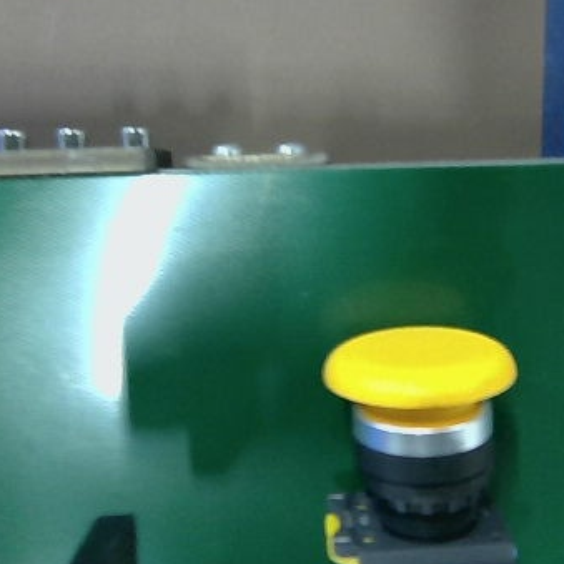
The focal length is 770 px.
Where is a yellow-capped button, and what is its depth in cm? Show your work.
Location: (415, 368)
Opposite edges: (323, 368), (516, 368)
Size in pixels = 516 - 323 = 193 px
Real size ≈ 4.3 cm
Distance from the camera = focal length × real size / size in pixels = 770 × 4.3 / 193 = 17.2 cm
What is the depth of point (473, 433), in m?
0.165
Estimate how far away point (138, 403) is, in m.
0.181
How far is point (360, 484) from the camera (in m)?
0.185
